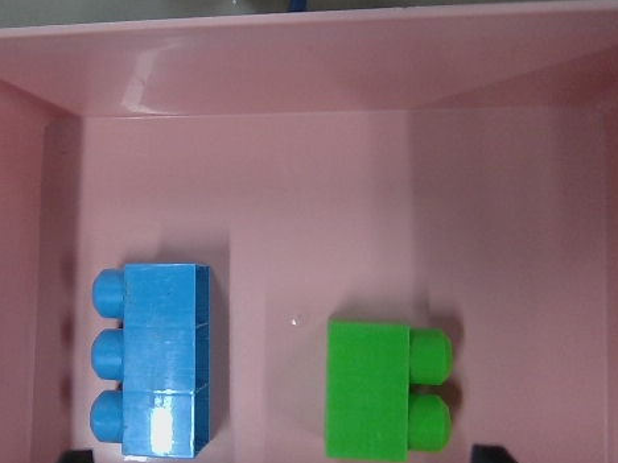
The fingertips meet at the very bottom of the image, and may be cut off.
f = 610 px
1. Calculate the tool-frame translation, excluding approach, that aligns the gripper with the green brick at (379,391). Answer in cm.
Right by 5.6 cm and down by 2.7 cm
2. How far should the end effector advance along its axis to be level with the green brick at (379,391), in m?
Roughly 0.124 m
